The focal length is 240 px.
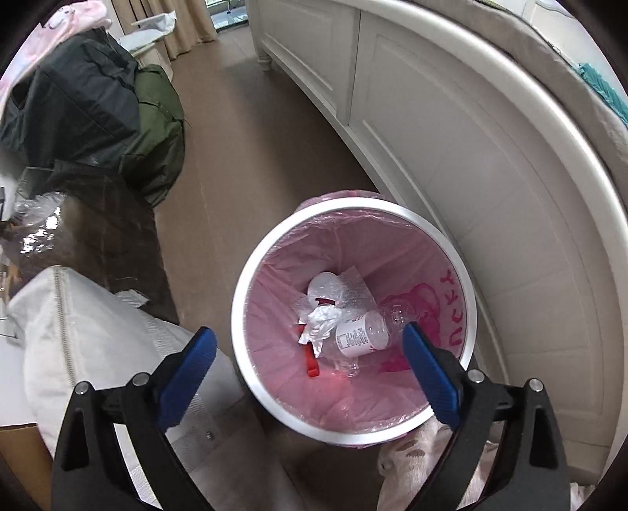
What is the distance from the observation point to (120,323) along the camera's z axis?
0.551 ft

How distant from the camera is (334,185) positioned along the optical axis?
23.21 inches

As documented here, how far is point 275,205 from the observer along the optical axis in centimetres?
57.9

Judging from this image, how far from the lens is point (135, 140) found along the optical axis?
402mm

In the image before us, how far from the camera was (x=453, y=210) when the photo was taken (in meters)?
0.282

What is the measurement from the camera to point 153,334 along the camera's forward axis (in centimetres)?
20.3

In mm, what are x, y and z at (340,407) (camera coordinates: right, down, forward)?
(35, 169, 249)

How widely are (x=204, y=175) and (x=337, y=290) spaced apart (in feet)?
1.677

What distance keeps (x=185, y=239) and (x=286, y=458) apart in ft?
1.908

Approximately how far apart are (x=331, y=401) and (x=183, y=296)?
42.7 centimetres

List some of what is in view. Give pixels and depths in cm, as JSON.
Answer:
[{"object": "tissue", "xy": [322, 318], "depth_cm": 39.2}, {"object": "trash bin", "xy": [251, 275], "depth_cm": 24.1}]

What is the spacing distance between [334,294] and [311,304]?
0.042 meters

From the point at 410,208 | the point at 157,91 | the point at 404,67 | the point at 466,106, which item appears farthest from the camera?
the point at 157,91

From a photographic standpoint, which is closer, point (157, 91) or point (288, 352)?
point (288, 352)

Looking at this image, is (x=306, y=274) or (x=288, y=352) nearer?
(x=288, y=352)

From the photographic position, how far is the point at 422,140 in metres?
0.275

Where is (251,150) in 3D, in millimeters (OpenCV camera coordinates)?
(-174, -332, 639)

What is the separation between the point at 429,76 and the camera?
0.627 ft
